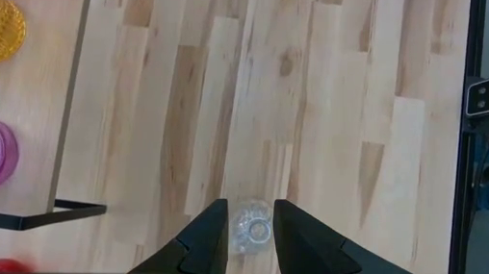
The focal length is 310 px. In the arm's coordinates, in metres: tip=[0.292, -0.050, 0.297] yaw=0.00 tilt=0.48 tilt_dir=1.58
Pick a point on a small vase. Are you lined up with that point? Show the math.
Small vase: at (252, 228)
Where the gripper would land: (235, 203)
Gap right in the image: about 0.018 m
Gap up in the image: about -0.027 m
Image right, in the arm's axes = (cos(yaw), sin(yaw)) = (cos(0.00), sin(0.00)) = (1.000, 0.000)
Image up, in the arm's axes = (-sin(yaw), cos(yaw)) = (0.000, 1.000)
Move = gap right * image right + gap up * image up = 0.018 * (1.000, 0.000) + (-0.027) * (0.000, 1.000) = (0.018, -0.027) m
Goal = tip + move = (0.292, -0.050) + (0.018, -0.027) = (0.310, -0.077) m
Distance to move = sqrt(0.018^2 + (-0.027)^2) = 0.032 m
Lined up (within 0.02 m)? 0.032 >= 0.02, so no
